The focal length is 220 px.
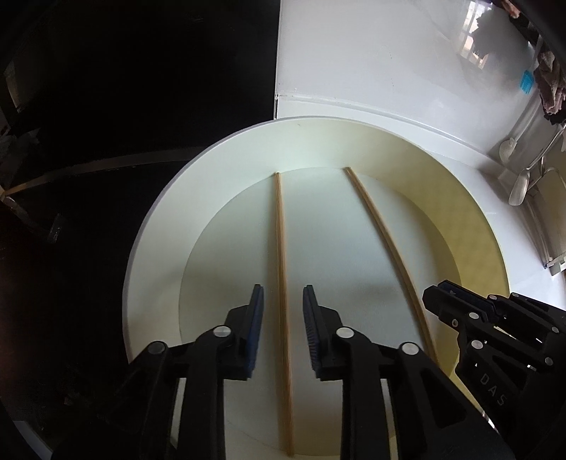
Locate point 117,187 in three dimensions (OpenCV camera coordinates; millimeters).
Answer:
(-216, -64, 217)

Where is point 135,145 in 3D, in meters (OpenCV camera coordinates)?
(-0.195, -0.120, 0.221)

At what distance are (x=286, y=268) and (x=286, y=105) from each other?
8.84 inches

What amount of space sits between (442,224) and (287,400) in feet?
0.705

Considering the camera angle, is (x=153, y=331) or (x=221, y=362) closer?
(x=221, y=362)

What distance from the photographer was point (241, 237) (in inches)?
6.70

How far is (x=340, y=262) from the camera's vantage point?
16.7 centimetres

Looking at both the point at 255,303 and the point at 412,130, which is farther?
the point at 412,130

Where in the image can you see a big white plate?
(159,212)

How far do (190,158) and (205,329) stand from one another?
0.201 m

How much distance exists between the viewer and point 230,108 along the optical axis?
0.192 m

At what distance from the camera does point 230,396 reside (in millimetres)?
116

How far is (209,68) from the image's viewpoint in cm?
14.8

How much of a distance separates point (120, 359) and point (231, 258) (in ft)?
0.464

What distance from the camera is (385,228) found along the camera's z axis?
180mm

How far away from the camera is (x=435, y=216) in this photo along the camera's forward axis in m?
0.187

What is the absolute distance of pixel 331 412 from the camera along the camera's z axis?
0.113 meters
